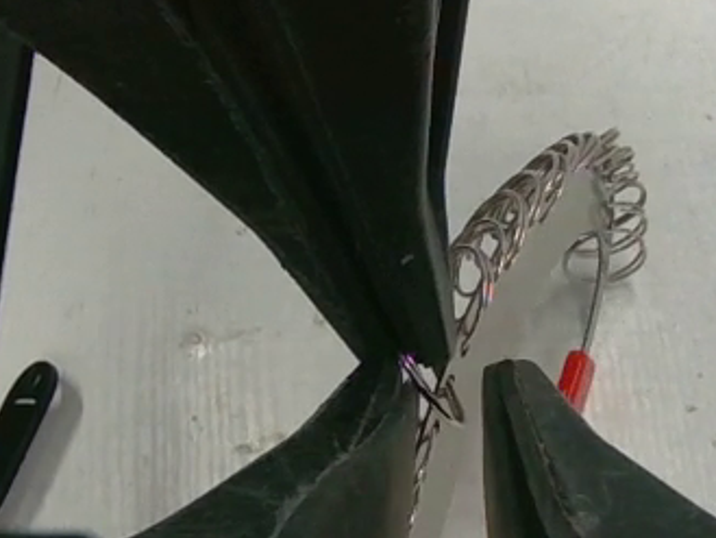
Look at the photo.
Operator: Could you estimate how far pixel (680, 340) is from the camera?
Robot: It's roughly 258 mm from the lens.
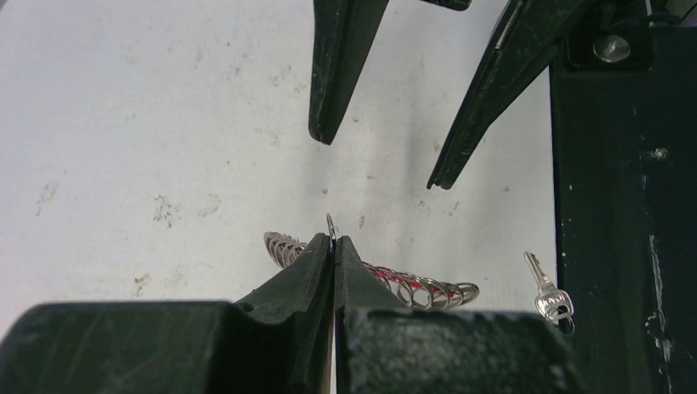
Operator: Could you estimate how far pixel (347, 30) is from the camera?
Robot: It's roughly 116 mm from the lens.
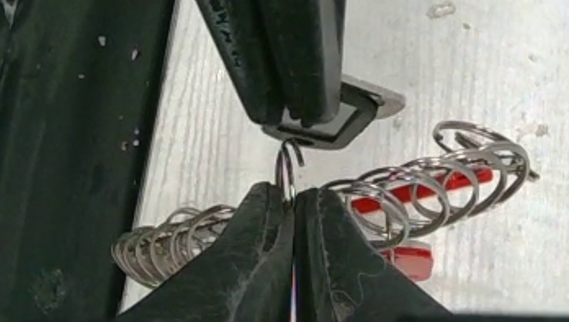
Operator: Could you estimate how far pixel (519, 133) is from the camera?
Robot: It's roughly 277 mm from the lens.
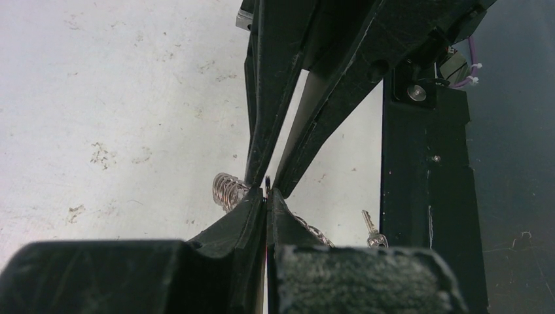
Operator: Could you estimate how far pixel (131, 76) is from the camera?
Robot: It's roughly 382 mm from the lens.
